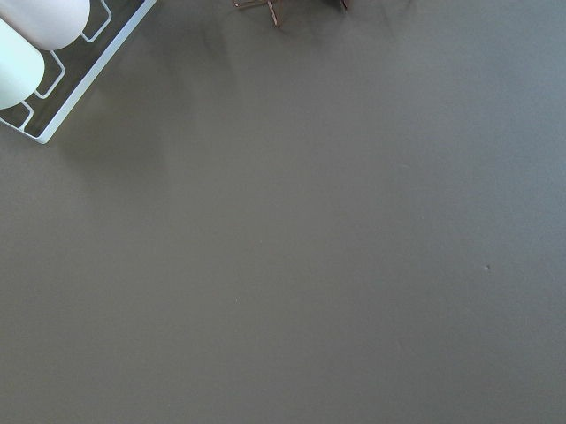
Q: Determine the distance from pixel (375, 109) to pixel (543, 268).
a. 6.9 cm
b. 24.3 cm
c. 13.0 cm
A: b
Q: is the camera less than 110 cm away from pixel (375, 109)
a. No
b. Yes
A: b
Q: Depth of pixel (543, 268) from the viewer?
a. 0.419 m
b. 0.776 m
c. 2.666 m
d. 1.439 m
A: a
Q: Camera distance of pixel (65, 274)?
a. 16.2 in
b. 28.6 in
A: a
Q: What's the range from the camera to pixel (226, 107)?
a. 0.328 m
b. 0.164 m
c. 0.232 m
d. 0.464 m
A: d
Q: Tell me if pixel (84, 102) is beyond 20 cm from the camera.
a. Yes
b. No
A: a
